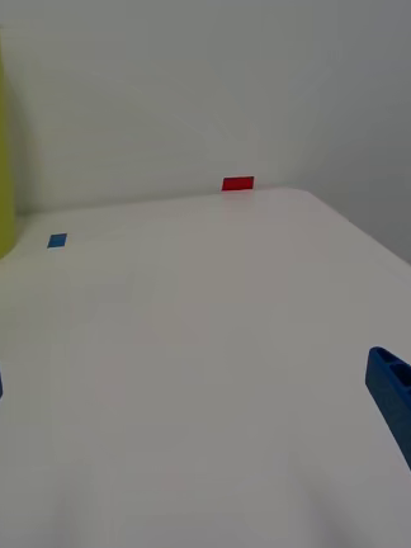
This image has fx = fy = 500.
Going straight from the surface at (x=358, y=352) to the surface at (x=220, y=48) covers 0.419m.
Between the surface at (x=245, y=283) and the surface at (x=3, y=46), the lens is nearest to the surface at (x=245, y=283).
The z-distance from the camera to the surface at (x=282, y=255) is 0.505m.
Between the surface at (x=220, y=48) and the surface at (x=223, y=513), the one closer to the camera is the surface at (x=223, y=513).
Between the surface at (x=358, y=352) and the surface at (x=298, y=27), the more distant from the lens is the surface at (x=298, y=27).
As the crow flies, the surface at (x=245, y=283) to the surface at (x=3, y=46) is 0.392m.
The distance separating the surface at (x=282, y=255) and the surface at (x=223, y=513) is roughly 0.296m.
